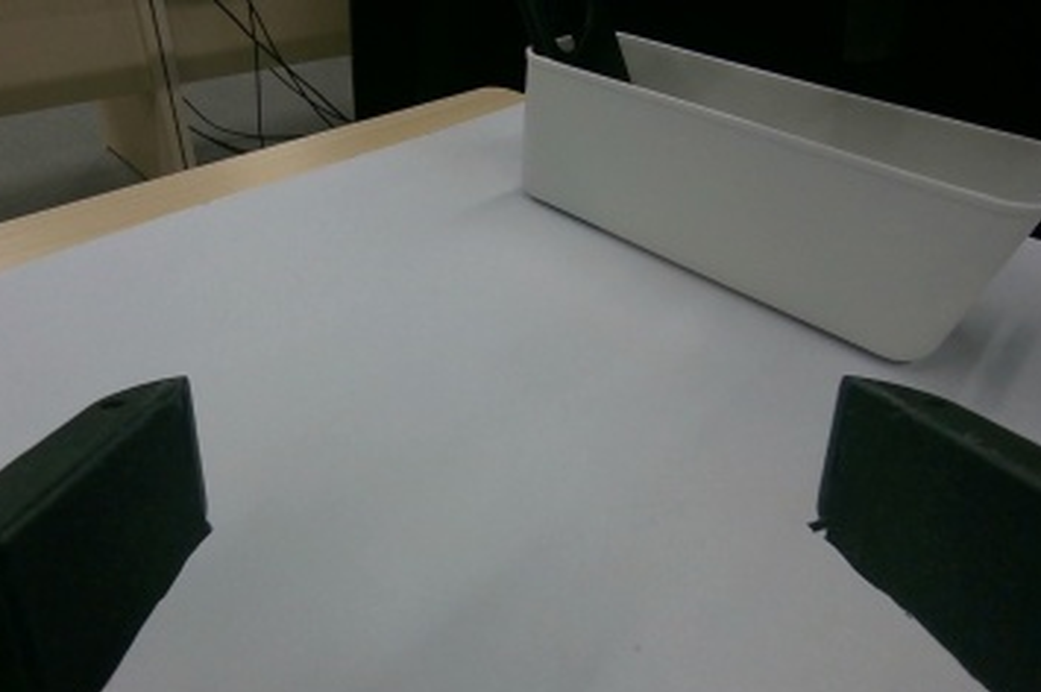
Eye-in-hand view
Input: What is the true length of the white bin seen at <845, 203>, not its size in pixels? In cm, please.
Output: Around 25.8 cm, longest side.
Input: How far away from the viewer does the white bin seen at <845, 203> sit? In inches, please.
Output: The white bin seen at <845, 203> sits about 11.9 in away.
